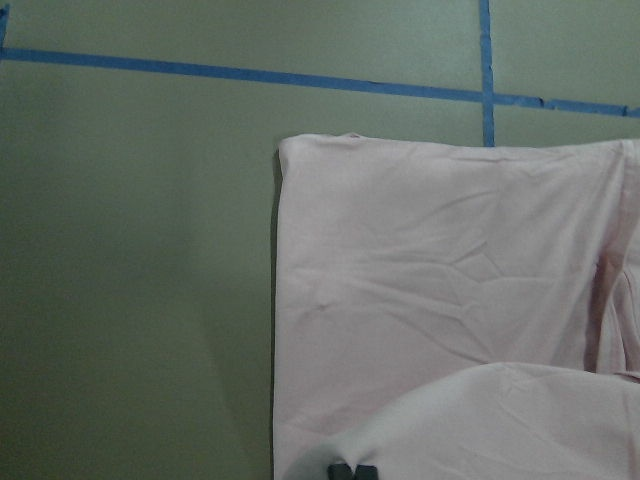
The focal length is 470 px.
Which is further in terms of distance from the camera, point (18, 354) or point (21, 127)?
point (21, 127)

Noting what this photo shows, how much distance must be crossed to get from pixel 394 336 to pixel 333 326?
48mm

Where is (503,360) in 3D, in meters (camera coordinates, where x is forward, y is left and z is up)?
(0.363, -0.143, -0.092)

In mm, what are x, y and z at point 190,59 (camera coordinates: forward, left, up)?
(377, 105, 149)

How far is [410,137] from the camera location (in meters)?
0.384

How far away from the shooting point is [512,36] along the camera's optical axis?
40.9cm

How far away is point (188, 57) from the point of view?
377 mm

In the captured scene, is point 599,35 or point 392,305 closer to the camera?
point 392,305

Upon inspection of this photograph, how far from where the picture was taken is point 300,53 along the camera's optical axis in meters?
0.388

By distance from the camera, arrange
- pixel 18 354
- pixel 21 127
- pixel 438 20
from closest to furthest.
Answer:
pixel 18 354, pixel 21 127, pixel 438 20

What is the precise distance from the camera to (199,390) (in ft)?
1.107

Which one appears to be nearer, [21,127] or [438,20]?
[21,127]

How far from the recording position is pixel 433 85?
0.394 m

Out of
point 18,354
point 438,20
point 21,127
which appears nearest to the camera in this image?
point 18,354

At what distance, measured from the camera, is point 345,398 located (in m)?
0.345

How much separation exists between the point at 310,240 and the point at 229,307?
0.079 m

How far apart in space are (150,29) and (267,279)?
0.226m

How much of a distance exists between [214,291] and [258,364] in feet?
0.208

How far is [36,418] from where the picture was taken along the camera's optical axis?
12.81 inches

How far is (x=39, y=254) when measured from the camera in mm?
343

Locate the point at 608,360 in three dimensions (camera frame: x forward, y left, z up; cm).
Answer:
(37.1, -23.0, -9.4)

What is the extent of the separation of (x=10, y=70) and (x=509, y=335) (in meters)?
0.444

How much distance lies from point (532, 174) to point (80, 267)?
36.6 centimetres
